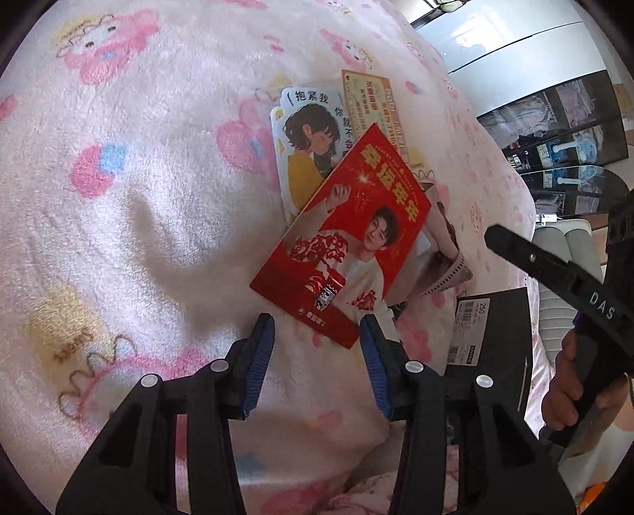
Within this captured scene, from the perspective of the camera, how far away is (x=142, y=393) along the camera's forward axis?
53mm

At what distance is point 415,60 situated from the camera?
24.5 cm

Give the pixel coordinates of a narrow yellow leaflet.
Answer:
[373,103]

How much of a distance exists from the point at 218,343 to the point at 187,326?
17 millimetres

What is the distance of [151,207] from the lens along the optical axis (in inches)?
3.51

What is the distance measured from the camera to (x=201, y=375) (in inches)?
2.59

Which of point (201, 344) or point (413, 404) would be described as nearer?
point (413, 404)

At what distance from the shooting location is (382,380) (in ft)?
0.237

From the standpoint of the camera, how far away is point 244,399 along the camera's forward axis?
0.206 ft

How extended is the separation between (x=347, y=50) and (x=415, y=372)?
0.240 metres

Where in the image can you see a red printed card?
[349,234]

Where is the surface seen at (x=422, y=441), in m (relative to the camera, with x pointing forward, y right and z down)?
(0.041, 0.025, 0.043)

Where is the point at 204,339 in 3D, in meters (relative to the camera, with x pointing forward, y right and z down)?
(0.097, -0.050, 0.037)

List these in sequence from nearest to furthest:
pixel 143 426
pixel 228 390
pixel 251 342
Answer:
pixel 143 426
pixel 228 390
pixel 251 342

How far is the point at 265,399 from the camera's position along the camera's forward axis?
0.354 ft

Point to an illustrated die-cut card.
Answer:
(305, 147)

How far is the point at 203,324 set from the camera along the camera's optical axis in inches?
3.84

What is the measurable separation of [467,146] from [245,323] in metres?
0.463
